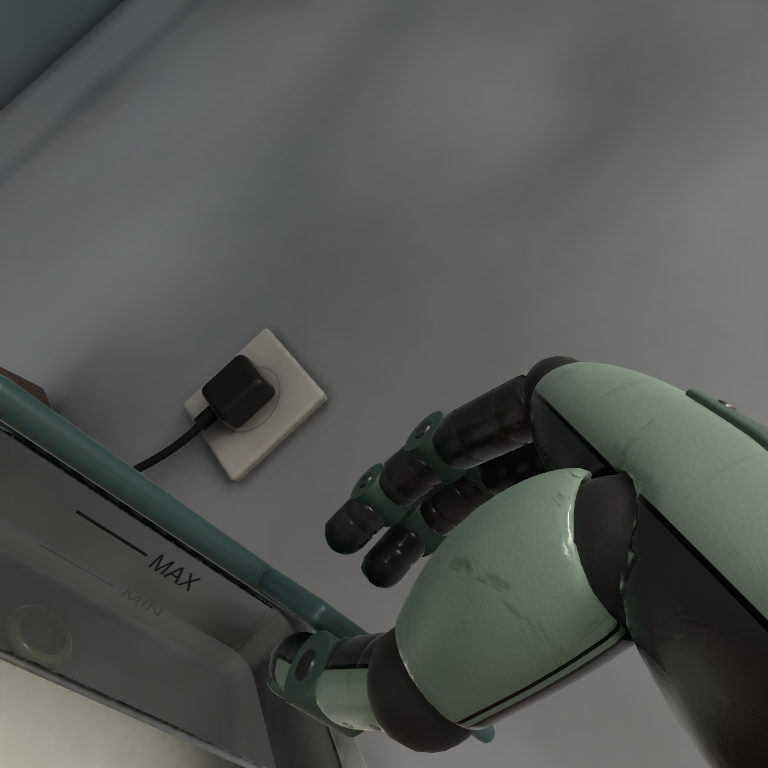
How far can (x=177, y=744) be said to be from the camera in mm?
152

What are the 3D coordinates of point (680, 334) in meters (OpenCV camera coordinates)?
(0.165, -0.028, 0.336)

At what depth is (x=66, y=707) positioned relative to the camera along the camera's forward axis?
132 millimetres

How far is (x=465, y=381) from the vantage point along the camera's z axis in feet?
1.226

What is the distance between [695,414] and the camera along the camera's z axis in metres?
0.080

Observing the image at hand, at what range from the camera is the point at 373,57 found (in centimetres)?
55.6

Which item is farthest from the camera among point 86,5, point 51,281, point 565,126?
point 86,5

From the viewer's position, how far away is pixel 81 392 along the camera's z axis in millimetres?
504

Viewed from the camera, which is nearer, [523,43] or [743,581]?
[743,581]

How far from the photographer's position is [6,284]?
0.622m

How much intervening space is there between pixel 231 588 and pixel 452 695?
0.620ft

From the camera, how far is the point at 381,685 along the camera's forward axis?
89 millimetres

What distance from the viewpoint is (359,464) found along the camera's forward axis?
0.376 metres

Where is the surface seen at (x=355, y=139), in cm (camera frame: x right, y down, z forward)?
(-2.4, -20.8, 51.4)

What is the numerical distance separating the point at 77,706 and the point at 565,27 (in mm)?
536

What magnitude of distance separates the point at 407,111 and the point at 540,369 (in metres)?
0.444

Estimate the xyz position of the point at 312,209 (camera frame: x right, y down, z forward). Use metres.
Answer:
(-0.059, -0.143, 0.496)

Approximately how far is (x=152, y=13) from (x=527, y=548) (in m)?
0.913

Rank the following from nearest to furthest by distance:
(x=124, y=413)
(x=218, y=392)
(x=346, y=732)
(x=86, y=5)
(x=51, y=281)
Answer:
1. (x=346, y=732)
2. (x=218, y=392)
3. (x=124, y=413)
4. (x=51, y=281)
5. (x=86, y=5)

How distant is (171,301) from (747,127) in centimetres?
43.8

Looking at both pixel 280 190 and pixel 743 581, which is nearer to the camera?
pixel 743 581

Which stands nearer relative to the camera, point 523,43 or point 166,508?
point 166,508

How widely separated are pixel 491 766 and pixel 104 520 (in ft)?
0.681
